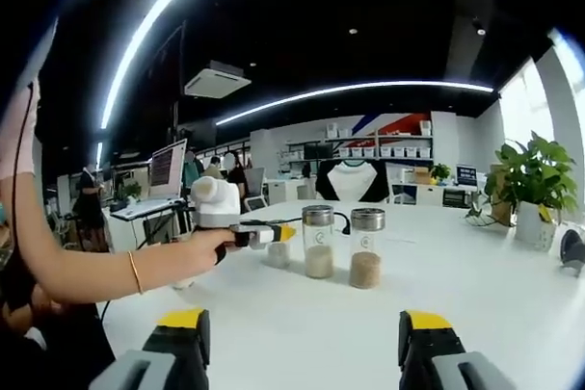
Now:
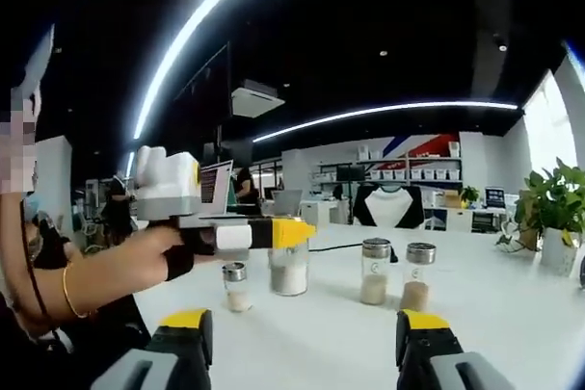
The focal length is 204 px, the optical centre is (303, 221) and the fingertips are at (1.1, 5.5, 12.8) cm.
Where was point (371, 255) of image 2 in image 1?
[311, 223]
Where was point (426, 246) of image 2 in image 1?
[373, 210]
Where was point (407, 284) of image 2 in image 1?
[355, 255]
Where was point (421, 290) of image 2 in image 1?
[372, 261]
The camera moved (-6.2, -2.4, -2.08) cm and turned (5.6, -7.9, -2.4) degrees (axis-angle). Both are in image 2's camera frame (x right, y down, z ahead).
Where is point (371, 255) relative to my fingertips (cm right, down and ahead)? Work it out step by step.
Match in image 1: (311, 223)
Lens distortion: too large to triangulate
Estimated depth ≈ 34.3 cm
Right of the camera ≈ 12.0 cm
Down from the camera ≈ 6.0 cm
Offset = (right, down, depth) - fingertips = (12.0, 6.0, 34.3) - (1.1, 5.5, 12.8) = (10.9, 0.5, 21.5) cm
Between the fingers? no
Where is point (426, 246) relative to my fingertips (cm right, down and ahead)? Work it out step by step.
Match in image 1: (373, 210)
Lens distortion: too large to triangulate
Estimated depth ≈ 30.5 cm
Right of the camera ≈ 21.2 cm
Down from the camera ≈ 4.2 cm
Offset = (right, down, depth) - fingertips = (21.2, 4.2, 30.5) - (1.1, 5.5, 12.8) = (20.1, -1.3, 17.7) cm
Between the fingers? no
